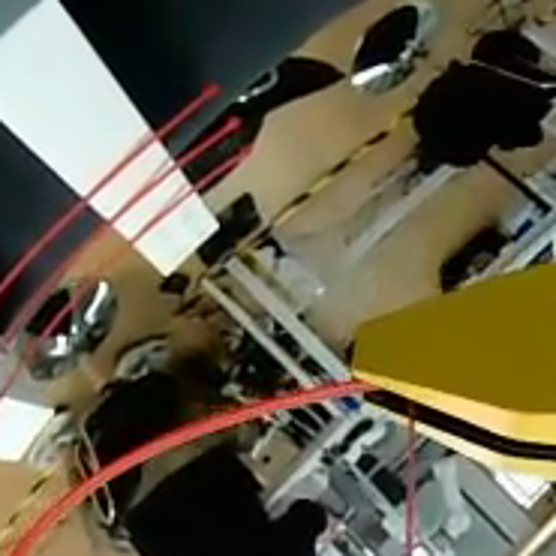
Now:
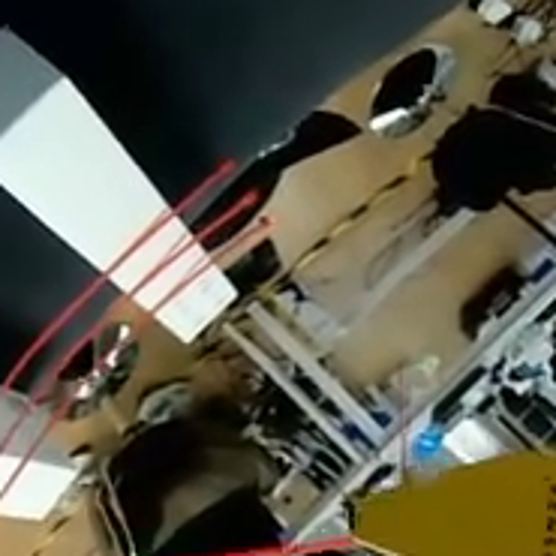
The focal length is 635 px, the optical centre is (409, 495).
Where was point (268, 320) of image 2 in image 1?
[247, 275]
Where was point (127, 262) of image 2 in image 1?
[108, 187]
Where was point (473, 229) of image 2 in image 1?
[453, 187]
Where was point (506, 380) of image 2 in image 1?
hidden
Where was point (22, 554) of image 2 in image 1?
[1, 517]
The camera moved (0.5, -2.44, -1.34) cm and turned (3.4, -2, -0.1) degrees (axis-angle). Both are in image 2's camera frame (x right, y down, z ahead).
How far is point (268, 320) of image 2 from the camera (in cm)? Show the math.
Same point in image 1: (247, 275)
Lens distortion: too large to triangulate
Depth ≈ 208.9 cm
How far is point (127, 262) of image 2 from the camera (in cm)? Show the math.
Same point in image 1: (108, 187)
Lens distortion: too large to triangulate
Depth ≈ 37.0 cm
